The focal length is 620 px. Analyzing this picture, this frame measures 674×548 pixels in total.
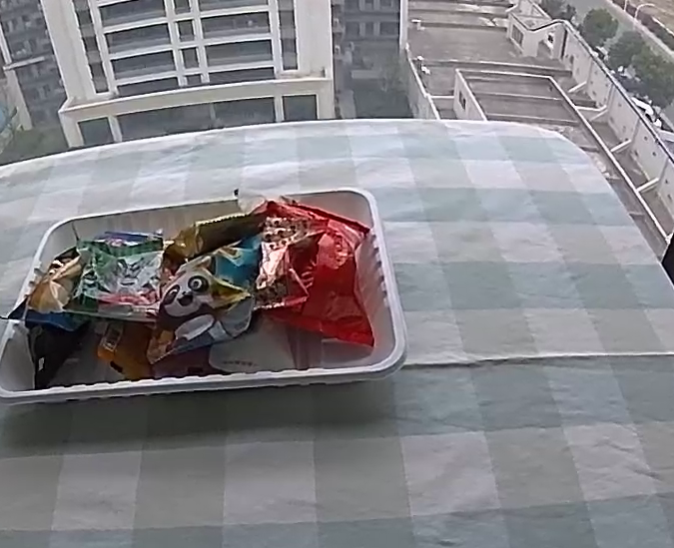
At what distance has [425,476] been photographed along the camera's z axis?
1.120ft

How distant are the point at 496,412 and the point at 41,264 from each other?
0.364m

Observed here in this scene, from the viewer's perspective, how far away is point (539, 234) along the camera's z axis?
52.1cm

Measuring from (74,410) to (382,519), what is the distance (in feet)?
0.718

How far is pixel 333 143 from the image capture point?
63.3 cm

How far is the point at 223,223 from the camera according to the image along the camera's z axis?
414mm

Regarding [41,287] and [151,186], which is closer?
[41,287]

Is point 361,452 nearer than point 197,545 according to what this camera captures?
No

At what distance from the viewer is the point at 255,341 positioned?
15.27 inches

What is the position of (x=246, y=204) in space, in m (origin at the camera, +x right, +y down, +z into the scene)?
(-0.068, -0.055, 0.467)

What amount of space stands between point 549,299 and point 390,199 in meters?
0.172

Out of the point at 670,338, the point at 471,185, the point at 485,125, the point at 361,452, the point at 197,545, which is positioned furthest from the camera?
the point at 485,125

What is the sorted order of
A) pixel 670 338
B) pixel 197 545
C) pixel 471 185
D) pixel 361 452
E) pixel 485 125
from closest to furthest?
pixel 197 545 < pixel 361 452 < pixel 670 338 < pixel 471 185 < pixel 485 125

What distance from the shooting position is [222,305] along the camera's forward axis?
0.368 metres

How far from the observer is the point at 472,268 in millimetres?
483

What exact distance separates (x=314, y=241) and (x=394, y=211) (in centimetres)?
15.6

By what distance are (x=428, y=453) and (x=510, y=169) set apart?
0.352 m

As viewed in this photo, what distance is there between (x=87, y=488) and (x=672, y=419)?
390 mm

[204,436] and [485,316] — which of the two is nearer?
[204,436]

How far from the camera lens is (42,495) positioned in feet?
1.086

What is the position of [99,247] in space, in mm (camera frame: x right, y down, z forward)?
(-170, -25, 424)

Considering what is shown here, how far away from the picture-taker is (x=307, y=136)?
647 millimetres

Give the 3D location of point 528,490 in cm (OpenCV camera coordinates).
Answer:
(11.5, 12.3, 33.3)
